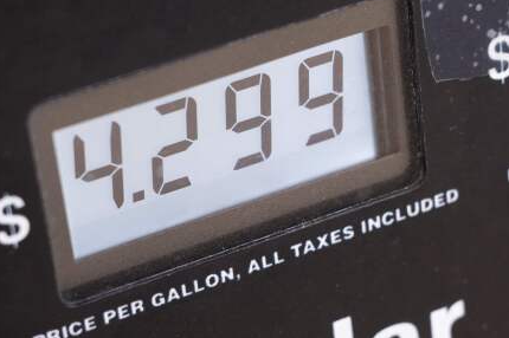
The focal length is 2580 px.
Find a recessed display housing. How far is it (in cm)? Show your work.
Position in the image: (225, 147)
Opposite edges: (47, 218), (410, 72)
Size in pixels = √((410 - 47)² + (218 - 72)²) = 391 px
Actual size ≈ 6.7 cm
Distance = focal length · actual size / size in pixels = 2580 · 6.7 / 391 = 44.2 cm
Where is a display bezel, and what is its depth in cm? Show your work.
Position in the image: (256, 209)
Opposite edges: (50, 234), (412, 71)
Size in pixels = √((412 - 50)² + (234 - 71)²) = 397 px
Actual size ≈ 6.9 cm
Distance = focal length · actual size / size in pixels = 2580 · 6.9 / 397 = 44.8 cm
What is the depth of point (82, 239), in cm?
43.7
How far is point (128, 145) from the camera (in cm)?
43.7
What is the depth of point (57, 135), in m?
0.427
